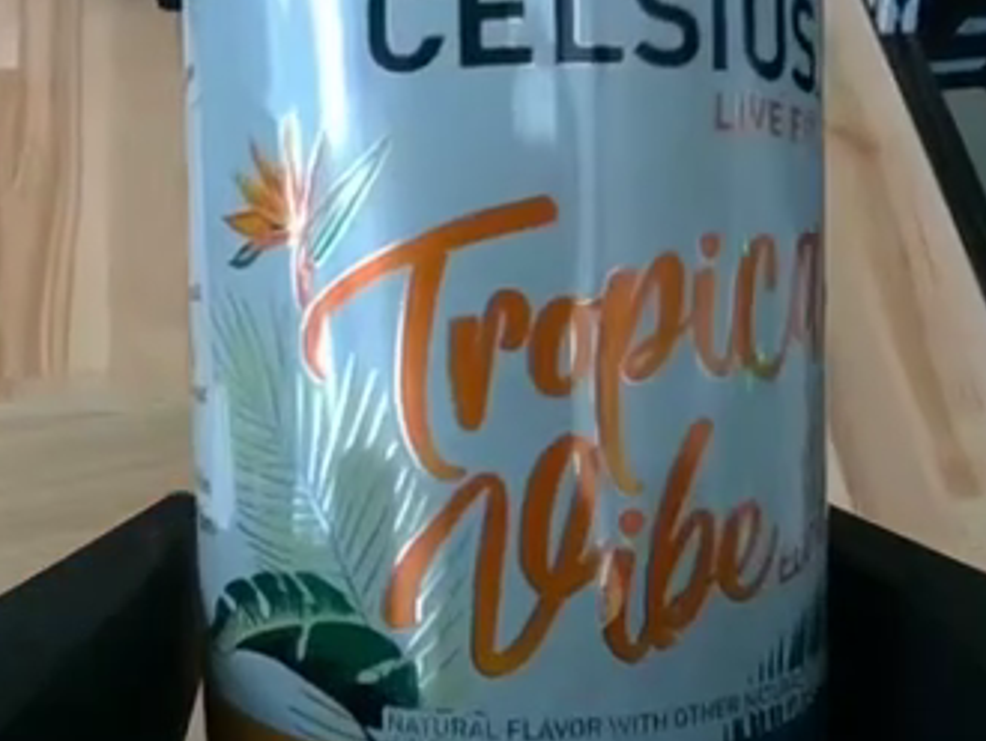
**What is the distance that the fingertips are from the palm-print can at (503, 34)? (in mm) Tell me briefly.**
Distance is 59 millimeters.

